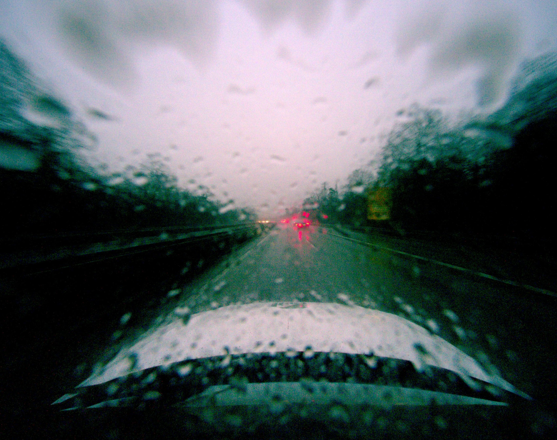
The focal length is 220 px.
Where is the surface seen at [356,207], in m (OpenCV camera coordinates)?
(9.78, -1.52, 26.73)

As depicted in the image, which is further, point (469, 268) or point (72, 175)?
point (72, 175)

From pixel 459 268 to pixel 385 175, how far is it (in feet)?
70.8

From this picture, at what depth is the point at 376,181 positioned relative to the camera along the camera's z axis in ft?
85.1

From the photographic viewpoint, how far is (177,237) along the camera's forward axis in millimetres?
8519

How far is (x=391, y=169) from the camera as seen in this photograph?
997 inches

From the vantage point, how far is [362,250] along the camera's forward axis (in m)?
26.4

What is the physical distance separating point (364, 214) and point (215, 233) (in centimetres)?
1983

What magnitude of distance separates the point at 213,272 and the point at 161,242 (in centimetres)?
224

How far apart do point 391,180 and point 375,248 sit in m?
8.38

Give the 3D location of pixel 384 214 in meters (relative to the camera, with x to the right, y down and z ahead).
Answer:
(12.92, -0.67, 25.99)

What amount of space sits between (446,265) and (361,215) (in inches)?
791

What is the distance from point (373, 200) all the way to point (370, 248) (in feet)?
19.1

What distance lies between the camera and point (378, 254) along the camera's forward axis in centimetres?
2587

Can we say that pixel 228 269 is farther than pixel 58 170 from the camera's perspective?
No

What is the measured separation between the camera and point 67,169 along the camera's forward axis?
25.3 meters

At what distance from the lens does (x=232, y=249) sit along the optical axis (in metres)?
11.6

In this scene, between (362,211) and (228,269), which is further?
(362,211)

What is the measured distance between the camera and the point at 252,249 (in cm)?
1155

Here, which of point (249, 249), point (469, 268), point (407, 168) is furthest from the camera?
point (407, 168)

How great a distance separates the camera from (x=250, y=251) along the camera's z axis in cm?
1117

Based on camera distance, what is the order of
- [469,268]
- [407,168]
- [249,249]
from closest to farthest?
[469,268] < [249,249] < [407,168]

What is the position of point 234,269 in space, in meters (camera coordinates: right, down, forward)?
(-1.46, 1.60, 7.21)
